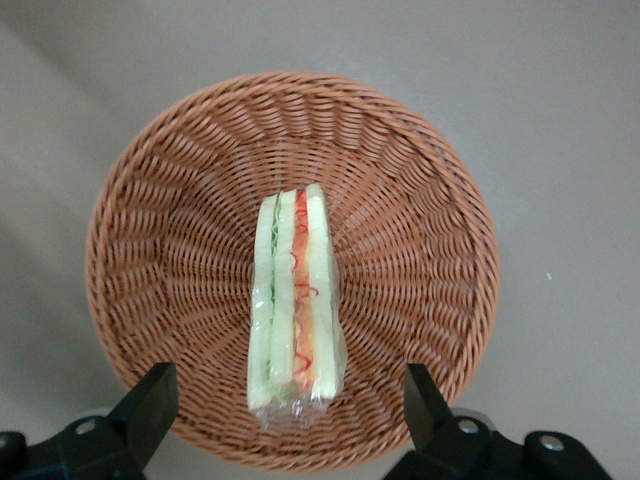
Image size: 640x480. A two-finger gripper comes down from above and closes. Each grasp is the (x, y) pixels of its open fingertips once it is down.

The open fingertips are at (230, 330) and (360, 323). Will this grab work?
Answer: Yes

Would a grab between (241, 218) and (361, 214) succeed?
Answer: No

